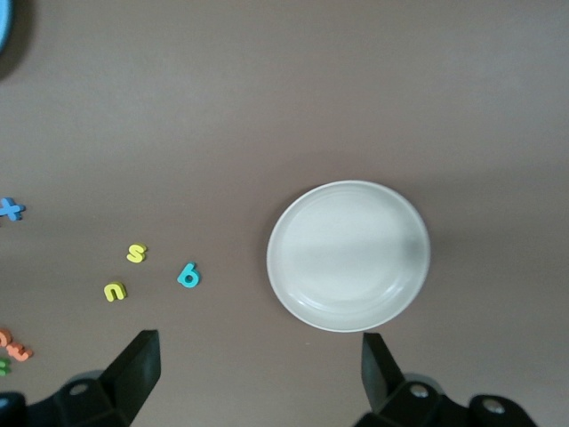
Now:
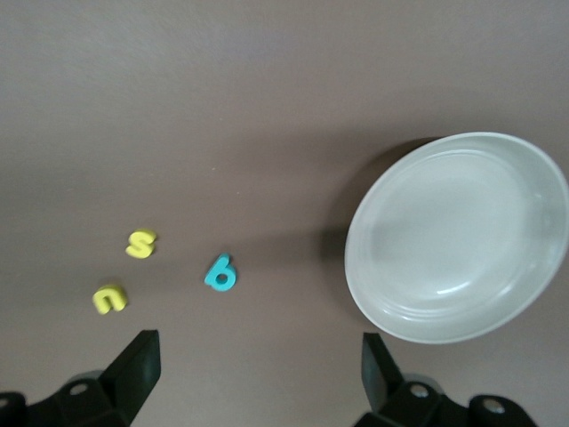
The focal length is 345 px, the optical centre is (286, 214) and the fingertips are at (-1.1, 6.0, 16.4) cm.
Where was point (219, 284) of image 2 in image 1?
[187, 282]
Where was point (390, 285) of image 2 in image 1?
[307, 288]
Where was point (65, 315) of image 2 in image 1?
[85, 301]
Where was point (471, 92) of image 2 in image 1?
[350, 155]
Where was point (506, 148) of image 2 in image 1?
[378, 192]
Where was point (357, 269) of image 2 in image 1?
[278, 276]
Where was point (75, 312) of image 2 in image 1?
[91, 300]
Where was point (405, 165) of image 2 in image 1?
[306, 202]
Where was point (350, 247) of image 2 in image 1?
[271, 259]
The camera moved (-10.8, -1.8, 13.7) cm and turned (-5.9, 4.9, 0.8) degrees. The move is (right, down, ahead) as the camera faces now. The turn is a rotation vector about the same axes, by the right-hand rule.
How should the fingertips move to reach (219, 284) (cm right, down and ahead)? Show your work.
In image 1: (187, 282)
Lens distortion: small
With the camera's turn undone = (187, 282) rotated by (5.9, -4.9, -0.8) degrees = (157, 249)
Disparity in x = 157 - 219 = -62 px
Pixels from centre = 157 - 286 = -129 px
Depth = (focal length * move right - pixels from centre * move ahead) / disparity = (345 * (-10.8) - (-129) * 13.7) / (-62) = (-3726 - (-1767.3)) / (-62) = -1958.7 / (-62) = 31.6 cm
Right of the camera = (x - centre x) * depth / focal length = (219 - 286) * 31.6 / 345 = -6.1 cm
Down from the camera = (y - centre y) * depth / focal length = (284 - 214) * 31.6 / 345 = 6.4 cm
Offset = (right, down, depth) - fingertips = (-6.1, 6.4, 31.6) - (-1.1, 6.0, 16.4) = (-5.0, 0.4, 15.2) cm
Is that point where the fingertips would close? no
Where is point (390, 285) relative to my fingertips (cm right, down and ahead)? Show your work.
In image 1: (307, 288)
Lens distortion: small
With the camera's turn undone = (307, 288) rotated by (5.9, -4.9, -0.8) degrees = (278, 251)
Disparity in x = 278 - 390 = -112 px
Pixels from centre = 278 - 286 = -8 px
Depth = (focal length * move right - pixels from centre * move ahead) / disparity = (345 * (-10.8) - (-8) * 13.7) / (-112) = (-3726 - (-109.6)) / (-112) = -3616.4 / (-112) = 32.3 cm
Right of the camera = (x - centre x) * depth / focal length = (390 - 286) * 32.3 / 345 = 9.7 cm
Down from the camera = (y - centre y) * depth / focal length = (285 - 214) * 32.3 / 345 = 6.6 cm
Offset = (right, down, depth) - fingertips = (9.7, 6.6, 32.3) - (-1.1, 6.0, 16.4) = (10.8, 0.6, 15.9) cm
Is that point where the fingertips would close? no
